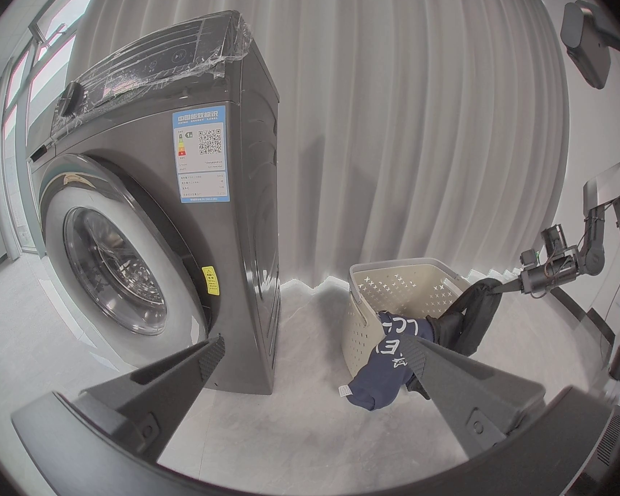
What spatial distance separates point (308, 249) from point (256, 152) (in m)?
0.632

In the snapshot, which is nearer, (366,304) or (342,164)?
(366,304)

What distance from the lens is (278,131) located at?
63.4cm

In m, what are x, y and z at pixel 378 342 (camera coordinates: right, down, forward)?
(0.150, 0.207, 0.376)

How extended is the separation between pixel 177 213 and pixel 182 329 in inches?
7.66

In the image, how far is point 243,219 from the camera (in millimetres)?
241

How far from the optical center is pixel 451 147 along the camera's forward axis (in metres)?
0.671

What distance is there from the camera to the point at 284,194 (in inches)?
30.38

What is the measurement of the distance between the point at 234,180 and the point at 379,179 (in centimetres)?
66.6

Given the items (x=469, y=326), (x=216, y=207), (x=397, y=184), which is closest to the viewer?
(x=216, y=207)

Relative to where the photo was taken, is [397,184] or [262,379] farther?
[397,184]

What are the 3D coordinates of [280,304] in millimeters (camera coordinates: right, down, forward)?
(-138, 268, 864)

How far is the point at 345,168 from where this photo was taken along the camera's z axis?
2.535 ft

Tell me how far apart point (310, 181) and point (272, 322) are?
0.551 m

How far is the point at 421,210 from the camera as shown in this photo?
0.850 m

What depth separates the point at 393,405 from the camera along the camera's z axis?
470 millimetres

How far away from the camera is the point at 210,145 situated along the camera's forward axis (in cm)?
17.8

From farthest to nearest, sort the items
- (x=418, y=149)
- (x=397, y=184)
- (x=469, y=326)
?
1. (x=397, y=184)
2. (x=418, y=149)
3. (x=469, y=326)

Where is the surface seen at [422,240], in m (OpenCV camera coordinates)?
(0.599, -0.038, 0.914)

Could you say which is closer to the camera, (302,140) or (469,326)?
(469,326)

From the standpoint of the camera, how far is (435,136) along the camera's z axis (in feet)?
2.203

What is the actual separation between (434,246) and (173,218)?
1107mm

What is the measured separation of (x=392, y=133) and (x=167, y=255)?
799 millimetres
